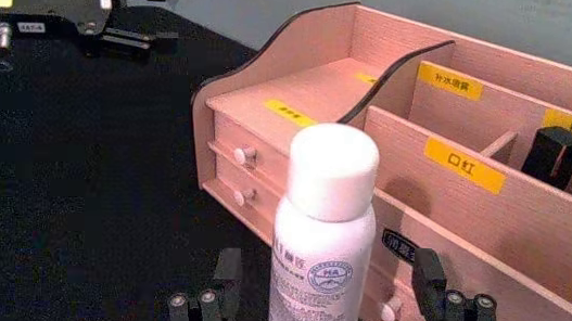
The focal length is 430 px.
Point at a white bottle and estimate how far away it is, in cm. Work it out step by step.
Location: (326, 218)
Edge pixels: (275, 238), (372, 244)
Size in the image = sqrt((372 - 275)^2 + (244 - 238)^2) = 97 px
Physical size ≈ 4.0 cm
Distance from the camera = focal length * physical size / size in the image = 430 * 4.0 / 97 = 17.7 cm
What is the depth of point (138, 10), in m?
0.83
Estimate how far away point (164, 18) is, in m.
0.80
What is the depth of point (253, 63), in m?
0.35
